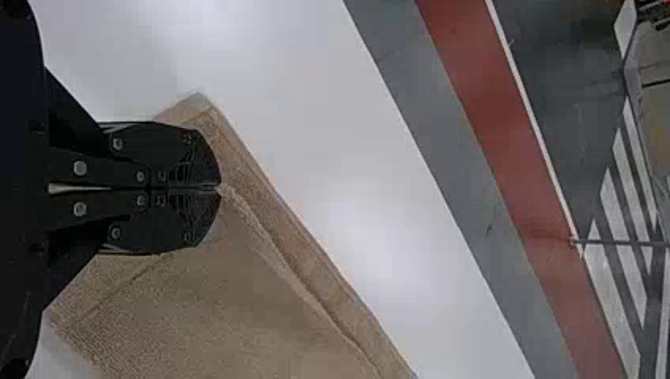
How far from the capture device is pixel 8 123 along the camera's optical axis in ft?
0.303

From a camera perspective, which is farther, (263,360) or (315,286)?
(315,286)

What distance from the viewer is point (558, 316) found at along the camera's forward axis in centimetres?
269.3

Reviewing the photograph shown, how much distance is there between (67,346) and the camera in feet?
0.691

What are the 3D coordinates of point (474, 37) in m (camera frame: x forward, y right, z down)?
(2.228, 0.915, -0.991)

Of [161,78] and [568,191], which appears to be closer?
[161,78]

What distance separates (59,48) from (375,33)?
1.574 m

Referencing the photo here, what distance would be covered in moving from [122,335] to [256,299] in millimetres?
99

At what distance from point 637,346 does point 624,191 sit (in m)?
1.890

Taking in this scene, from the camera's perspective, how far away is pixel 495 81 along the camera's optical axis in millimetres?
2356

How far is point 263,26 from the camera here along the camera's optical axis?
0.314 m

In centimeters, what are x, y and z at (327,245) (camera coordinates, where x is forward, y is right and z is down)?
(33.9, -0.7, 5.7)

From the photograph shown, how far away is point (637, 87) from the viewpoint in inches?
205.39

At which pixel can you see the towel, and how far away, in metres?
(237, 291), 0.278 metres

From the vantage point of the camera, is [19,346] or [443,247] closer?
[19,346]

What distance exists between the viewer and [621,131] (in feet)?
14.919

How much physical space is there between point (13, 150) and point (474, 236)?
2.133 m

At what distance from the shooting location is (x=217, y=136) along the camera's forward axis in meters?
0.277
